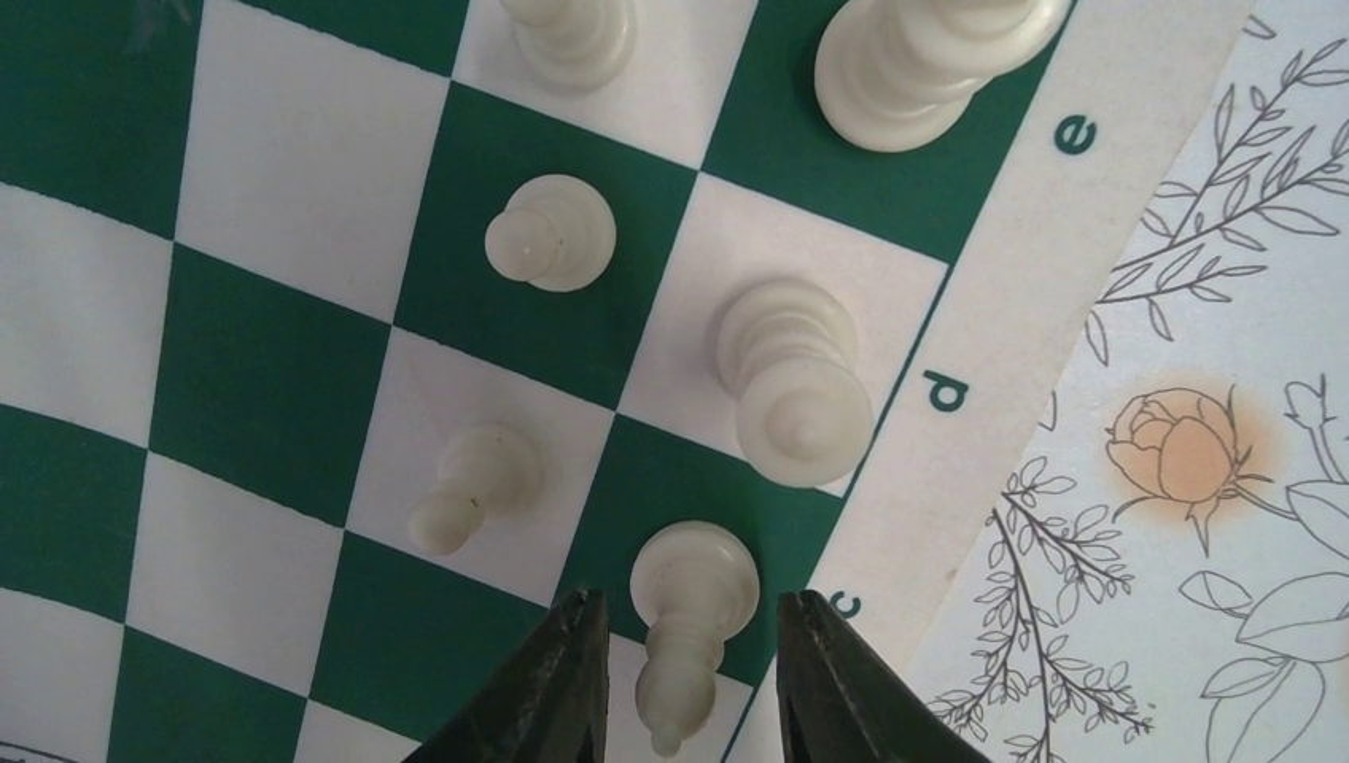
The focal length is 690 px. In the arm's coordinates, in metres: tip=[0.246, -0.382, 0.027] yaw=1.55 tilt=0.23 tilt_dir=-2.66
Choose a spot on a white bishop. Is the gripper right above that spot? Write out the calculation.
White bishop: at (695, 592)
Spot straight below the gripper: (690, 628)
Offset right in the picture ~ 0.000 m
Offset up in the picture ~ 0.003 m
Picture right, in the arm's axes = (cos(yaw), sin(yaw)) = (cos(1.55), sin(1.55)) = (0.021, 1.000)
Picture up, in the arm's axes = (-sin(yaw), cos(yaw)) = (-1.000, 0.021)
Move = offset right * picture right + offset up * picture up = 0.000 * (0.021, 1.000) + 0.003 * (-1.000, 0.021) = (-0.003, 0.000) m
New position = tip + move = (0.246, -0.382) + (-0.003, 0.000) = (0.243, -0.382) m
Distance to move = sqrt((-0.003)**2 + 0.000**2) = 0.003 m
Lined up (within 0.02 m)? 0.003 < 0.02, so yes
